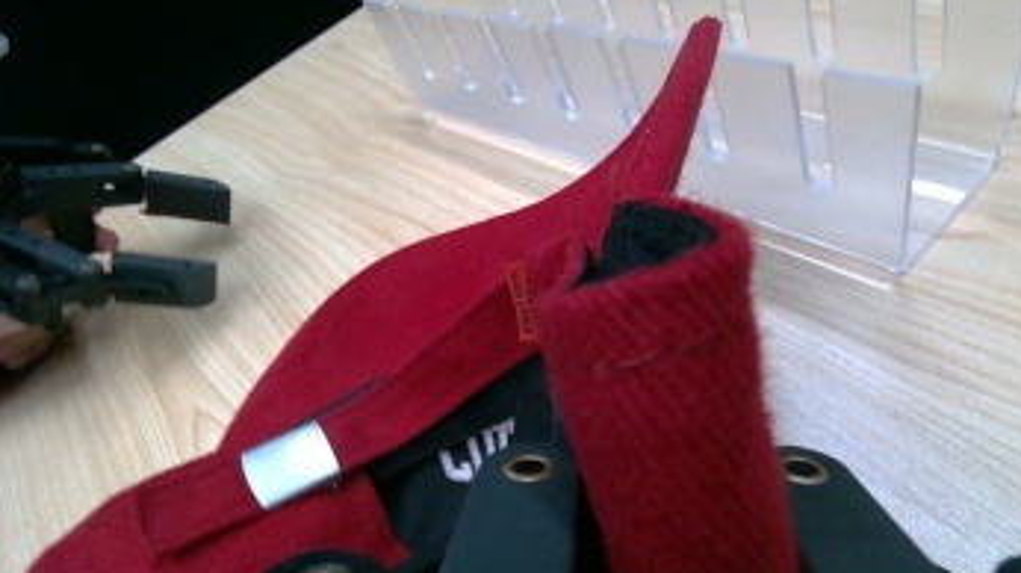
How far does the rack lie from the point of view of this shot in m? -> 0.189 m
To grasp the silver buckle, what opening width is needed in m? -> 0.026 m
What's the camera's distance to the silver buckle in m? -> 0.197 m
